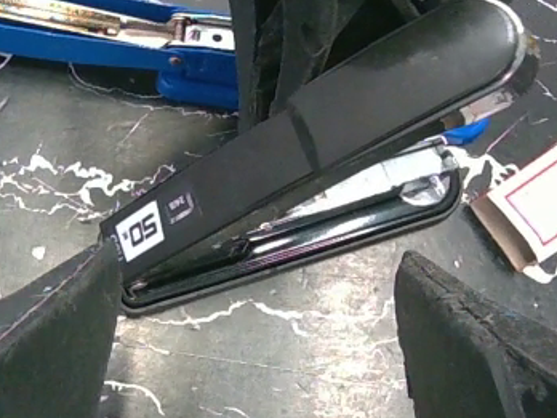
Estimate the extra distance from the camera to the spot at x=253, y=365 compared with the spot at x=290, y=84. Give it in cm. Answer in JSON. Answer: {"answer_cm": 5.4}
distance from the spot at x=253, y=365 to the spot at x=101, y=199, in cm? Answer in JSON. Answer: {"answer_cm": 8.8}
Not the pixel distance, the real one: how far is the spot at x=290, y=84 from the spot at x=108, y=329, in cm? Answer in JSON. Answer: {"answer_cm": 8.9}
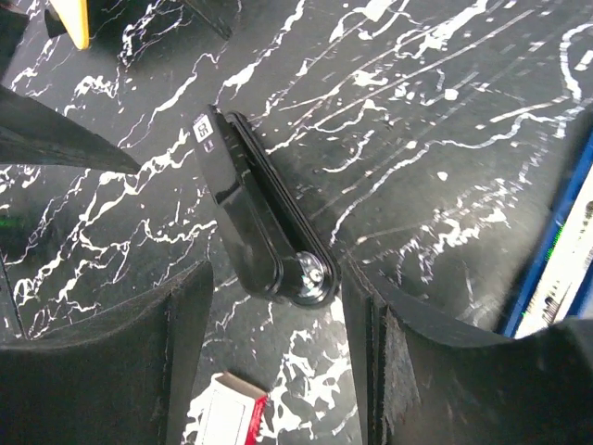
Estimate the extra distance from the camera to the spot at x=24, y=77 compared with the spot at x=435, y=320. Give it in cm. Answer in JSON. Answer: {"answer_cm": 33.5}
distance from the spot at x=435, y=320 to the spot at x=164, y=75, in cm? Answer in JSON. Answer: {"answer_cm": 31.8}
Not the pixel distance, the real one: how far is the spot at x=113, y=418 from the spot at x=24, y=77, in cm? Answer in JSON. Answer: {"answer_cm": 49.8}
